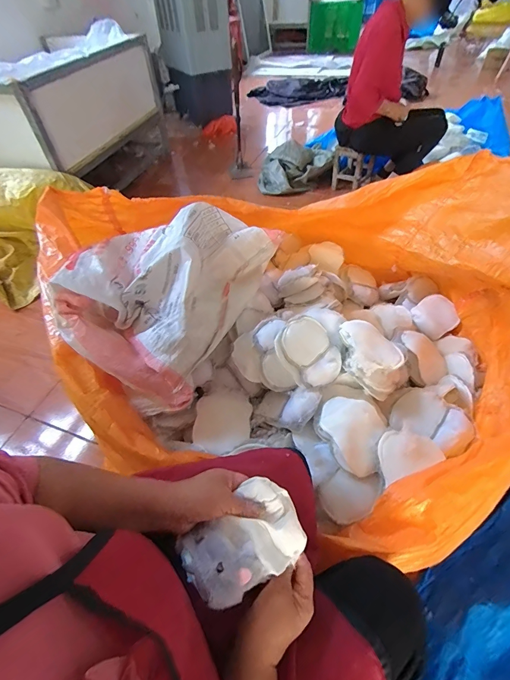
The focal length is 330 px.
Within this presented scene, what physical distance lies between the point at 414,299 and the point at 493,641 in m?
0.979

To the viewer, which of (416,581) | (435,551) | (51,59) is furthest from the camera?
(51,59)

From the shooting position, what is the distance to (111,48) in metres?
1.795

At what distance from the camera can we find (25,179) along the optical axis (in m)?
1.436

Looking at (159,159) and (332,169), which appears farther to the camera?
(159,159)

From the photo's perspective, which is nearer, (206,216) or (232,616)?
(232,616)

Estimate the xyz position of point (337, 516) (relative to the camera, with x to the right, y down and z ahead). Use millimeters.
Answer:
(166, 353, 666)

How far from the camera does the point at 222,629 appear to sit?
40.9 cm

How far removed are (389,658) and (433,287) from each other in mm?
1146

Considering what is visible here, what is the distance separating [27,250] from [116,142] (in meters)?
0.833

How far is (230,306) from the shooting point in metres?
0.843

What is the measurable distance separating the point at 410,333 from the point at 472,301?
25.7 centimetres

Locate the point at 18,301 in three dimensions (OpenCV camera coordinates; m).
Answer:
(-1.002, -0.162, 1.408)

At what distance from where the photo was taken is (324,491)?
0.701 metres

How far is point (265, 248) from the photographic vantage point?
92.8 cm

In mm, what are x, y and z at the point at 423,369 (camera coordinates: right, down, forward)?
(483, 84, 954)

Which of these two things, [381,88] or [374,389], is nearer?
[374,389]

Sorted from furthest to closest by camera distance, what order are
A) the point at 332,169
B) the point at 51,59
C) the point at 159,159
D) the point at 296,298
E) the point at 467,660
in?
the point at 159,159
the point at 332,169
the point at 51,59
the point at 296,298
the point at 467,660

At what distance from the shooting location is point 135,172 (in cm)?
217.1

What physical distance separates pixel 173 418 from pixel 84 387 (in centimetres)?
22.7

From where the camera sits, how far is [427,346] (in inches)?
40.25

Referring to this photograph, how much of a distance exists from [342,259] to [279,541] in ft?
3.490

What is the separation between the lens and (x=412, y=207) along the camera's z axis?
3.561ft
